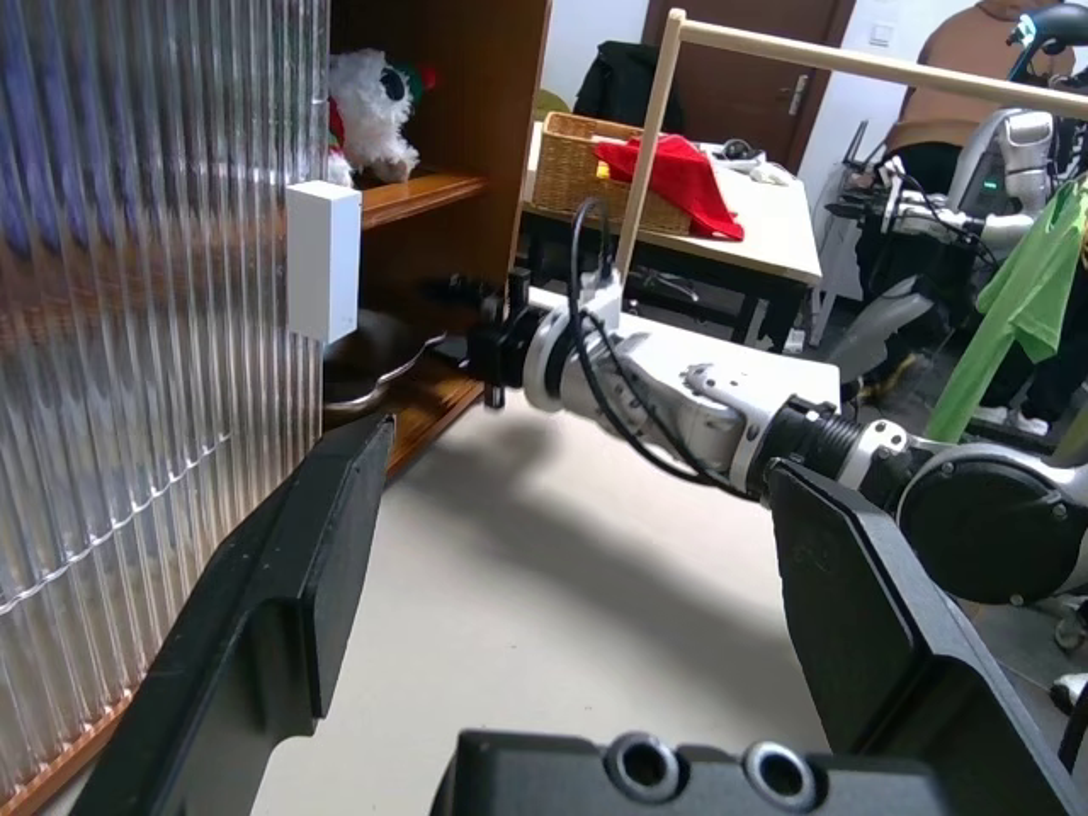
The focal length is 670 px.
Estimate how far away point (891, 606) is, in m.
0.074
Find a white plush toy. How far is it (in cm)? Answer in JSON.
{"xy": [371, 94], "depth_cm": 34.0}
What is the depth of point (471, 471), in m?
0.460
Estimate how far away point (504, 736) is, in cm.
6.0
